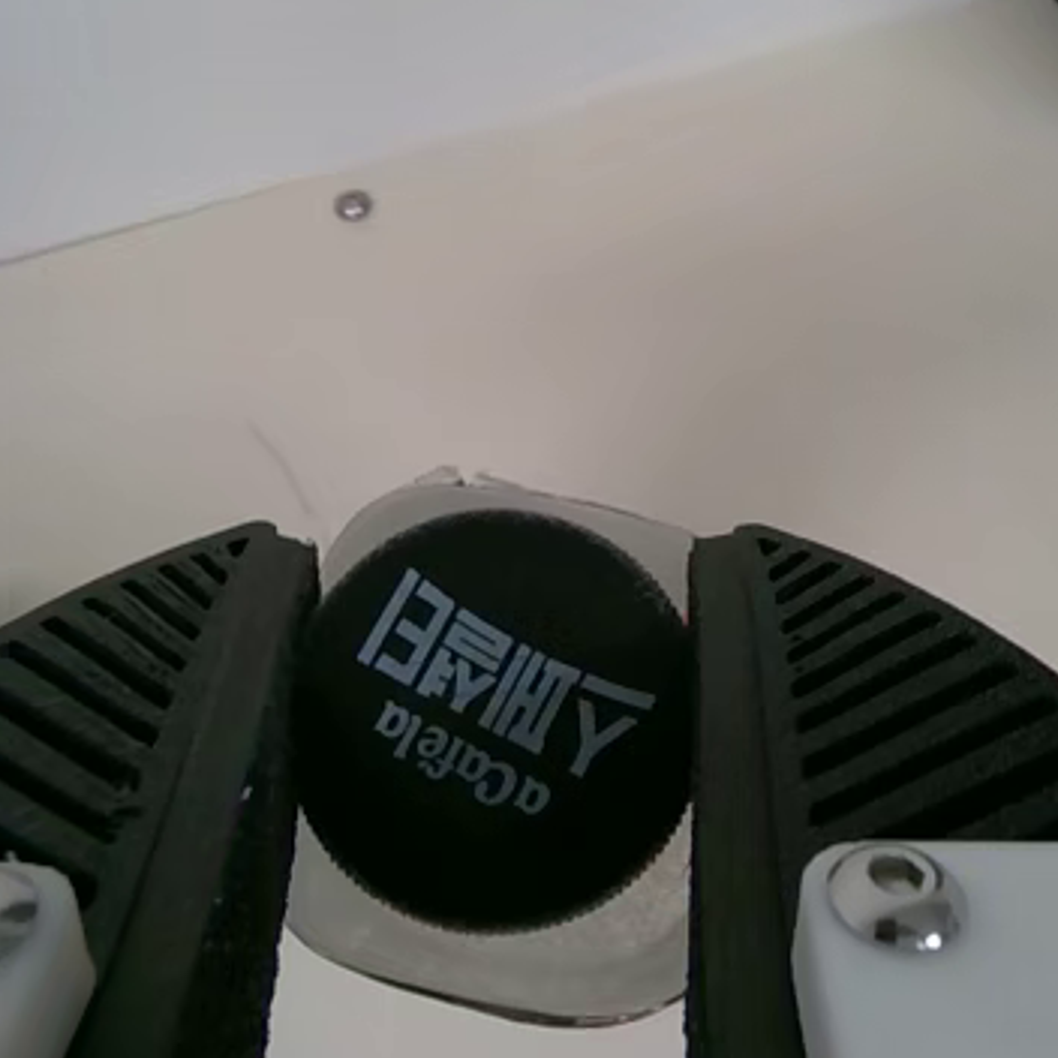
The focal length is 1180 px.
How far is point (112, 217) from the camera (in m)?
0.44
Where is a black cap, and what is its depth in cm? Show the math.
Location: (497, 674)
Opposite edges: (492, 512), (492, 930)
Span in pixels = 930 - 512 = 418 px
Real span ≈ 3.8 cm
Depth = focal length × real span / span in pixels = 1180 × 3.8 / 418 = 10.7 cm
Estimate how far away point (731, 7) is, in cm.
46.2
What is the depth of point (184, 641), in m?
0.10
